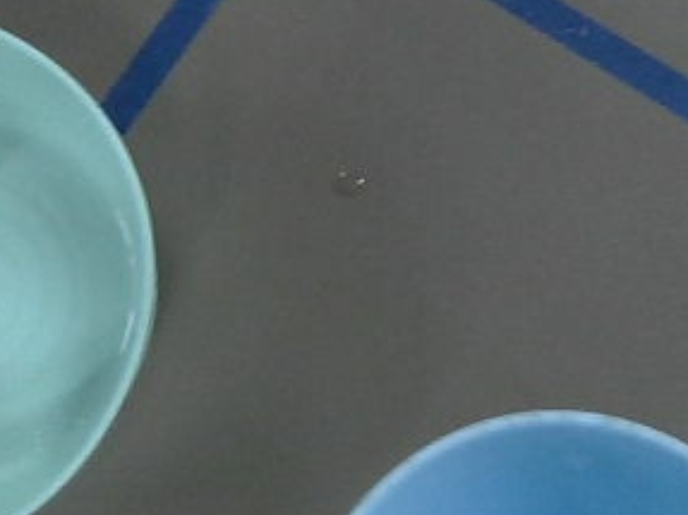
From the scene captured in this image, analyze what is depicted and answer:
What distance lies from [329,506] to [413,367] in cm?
3.8

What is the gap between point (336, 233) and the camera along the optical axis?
27.2 centimetres

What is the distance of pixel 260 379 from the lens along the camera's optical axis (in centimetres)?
27.1

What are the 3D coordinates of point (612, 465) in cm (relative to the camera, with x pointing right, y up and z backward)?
(3.8, -2.9, -15.4)

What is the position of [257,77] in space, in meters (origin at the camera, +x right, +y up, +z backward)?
(-0.021, 0.045, -0.279)

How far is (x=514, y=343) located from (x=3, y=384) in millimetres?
120

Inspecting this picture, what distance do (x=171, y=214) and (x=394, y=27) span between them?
7.2cm

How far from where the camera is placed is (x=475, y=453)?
15.3 cm

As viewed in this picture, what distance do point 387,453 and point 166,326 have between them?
0.06 metres

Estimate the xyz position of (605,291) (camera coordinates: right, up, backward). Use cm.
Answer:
(6.4, -0.8, -26.5)

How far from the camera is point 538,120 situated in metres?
0.27

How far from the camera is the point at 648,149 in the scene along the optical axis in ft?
0.88

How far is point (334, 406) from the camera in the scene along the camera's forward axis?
0.27 meters

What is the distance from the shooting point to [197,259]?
276mm

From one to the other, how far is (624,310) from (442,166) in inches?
2.24

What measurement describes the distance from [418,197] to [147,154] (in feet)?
0.22

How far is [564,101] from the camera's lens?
0.27 m

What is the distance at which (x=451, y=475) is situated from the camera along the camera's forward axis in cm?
15.6
